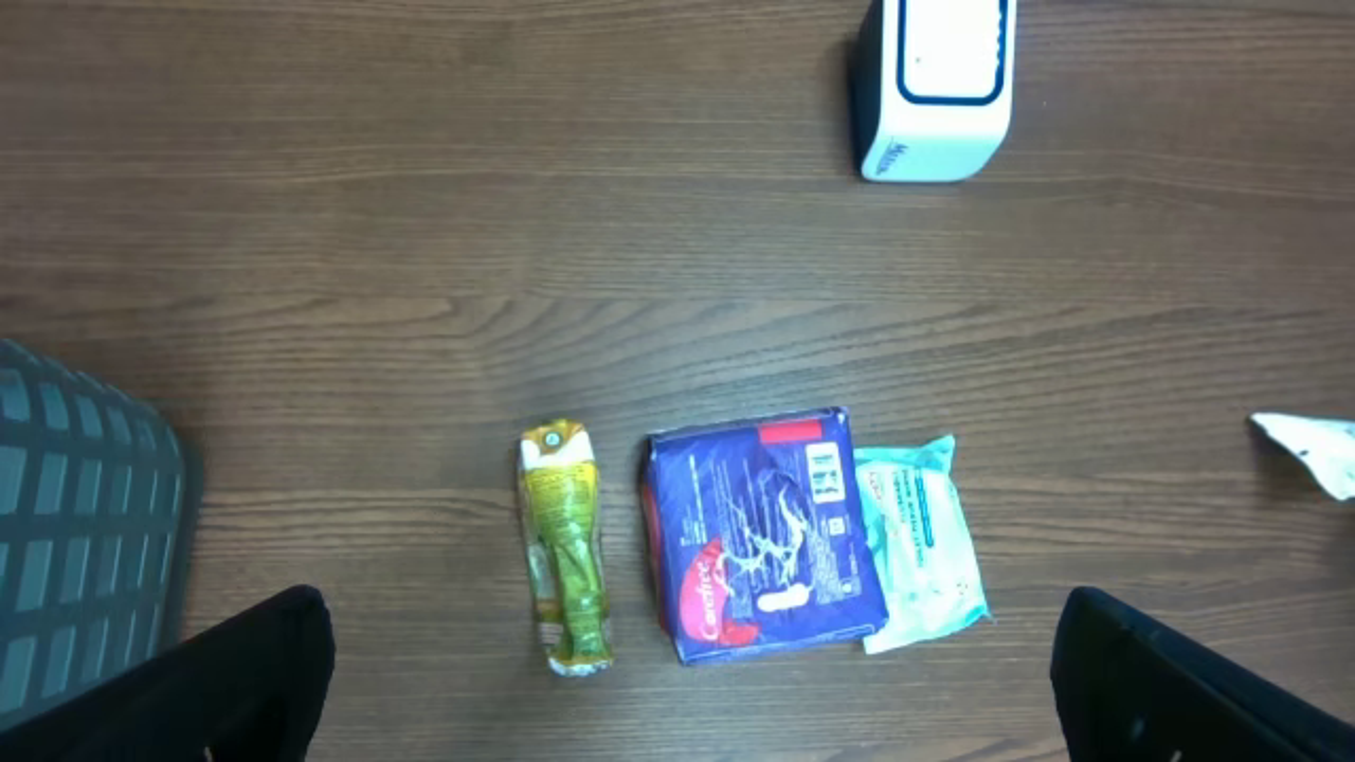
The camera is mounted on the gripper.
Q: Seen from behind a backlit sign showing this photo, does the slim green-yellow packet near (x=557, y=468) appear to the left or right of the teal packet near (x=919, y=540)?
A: Right.
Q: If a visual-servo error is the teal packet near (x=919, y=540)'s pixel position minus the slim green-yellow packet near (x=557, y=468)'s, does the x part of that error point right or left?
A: Right.
